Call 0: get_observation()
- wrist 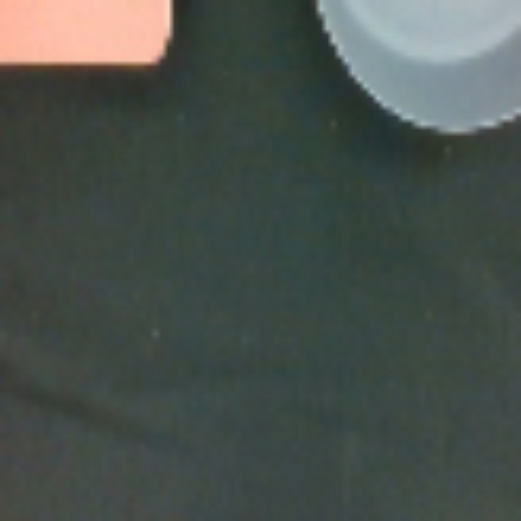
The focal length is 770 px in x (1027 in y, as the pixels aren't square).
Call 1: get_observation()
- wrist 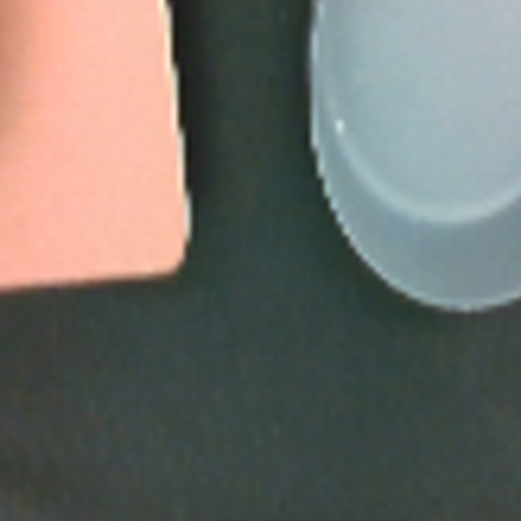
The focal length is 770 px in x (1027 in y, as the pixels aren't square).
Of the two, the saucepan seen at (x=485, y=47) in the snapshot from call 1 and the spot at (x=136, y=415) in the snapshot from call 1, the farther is the spot at (x=136, y=415) in the snapshot from call 1.
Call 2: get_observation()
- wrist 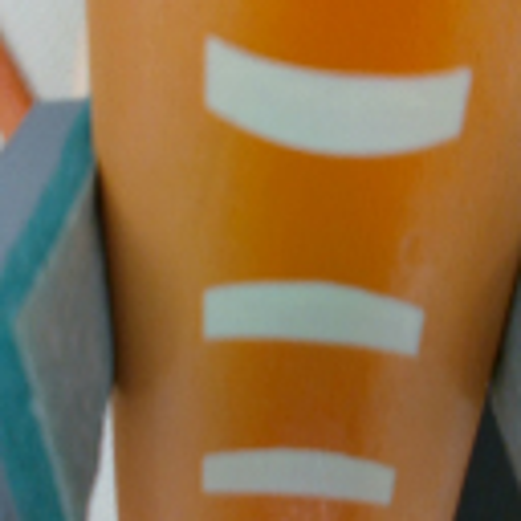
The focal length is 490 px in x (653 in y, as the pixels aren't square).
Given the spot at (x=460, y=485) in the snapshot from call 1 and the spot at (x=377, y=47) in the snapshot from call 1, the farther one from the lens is the spot at (x=460, y=485) in the snapshot from call 1.
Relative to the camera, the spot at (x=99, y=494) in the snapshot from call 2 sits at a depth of 298 millimeters.
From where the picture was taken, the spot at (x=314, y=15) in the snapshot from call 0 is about 298 millimeters away.
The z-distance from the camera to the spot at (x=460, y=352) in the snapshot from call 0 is 348 millimeters.
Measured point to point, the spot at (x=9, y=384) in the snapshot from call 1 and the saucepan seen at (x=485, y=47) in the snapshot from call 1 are 219 millimeters apart.
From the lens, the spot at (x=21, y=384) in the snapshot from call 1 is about 334 millimeters away.
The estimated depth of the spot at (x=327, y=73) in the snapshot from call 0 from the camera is 306 millimeters.
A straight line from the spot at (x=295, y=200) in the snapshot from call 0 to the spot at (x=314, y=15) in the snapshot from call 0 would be 59 millimeters long.
